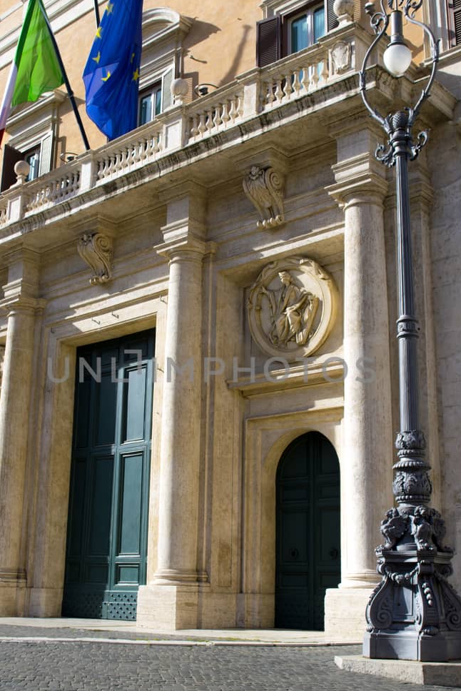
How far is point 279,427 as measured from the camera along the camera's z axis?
1395 centimetres

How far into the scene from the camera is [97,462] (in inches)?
648

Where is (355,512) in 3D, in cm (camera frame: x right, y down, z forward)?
(152, 204, 1118)

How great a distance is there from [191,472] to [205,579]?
5.13 feet

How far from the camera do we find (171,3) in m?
18.0

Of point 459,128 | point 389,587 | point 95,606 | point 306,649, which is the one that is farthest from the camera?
point 95,606

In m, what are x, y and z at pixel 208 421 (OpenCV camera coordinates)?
(-0.33, 1.15, 13.85)

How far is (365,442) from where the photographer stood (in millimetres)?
11362

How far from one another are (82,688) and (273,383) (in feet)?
22.7

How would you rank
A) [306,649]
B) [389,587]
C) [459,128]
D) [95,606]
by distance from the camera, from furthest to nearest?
[95,606] > [459,128] > [306,649] > [389,587]

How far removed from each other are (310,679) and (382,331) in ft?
16.9

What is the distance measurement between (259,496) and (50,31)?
997 cm

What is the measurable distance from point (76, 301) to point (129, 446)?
2.96 m

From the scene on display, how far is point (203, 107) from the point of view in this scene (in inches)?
569

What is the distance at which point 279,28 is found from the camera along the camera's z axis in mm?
15531

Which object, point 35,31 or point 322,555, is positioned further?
point 35,31

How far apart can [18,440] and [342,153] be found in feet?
26.3

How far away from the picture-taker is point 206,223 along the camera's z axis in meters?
14.7

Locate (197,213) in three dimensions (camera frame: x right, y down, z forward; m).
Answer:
(-0.53, -2.09, 14.57)

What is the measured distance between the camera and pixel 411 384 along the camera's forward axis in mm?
8560

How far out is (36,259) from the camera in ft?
57.7

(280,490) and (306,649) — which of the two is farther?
(280,490)

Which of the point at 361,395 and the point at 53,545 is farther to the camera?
the point at 53,545
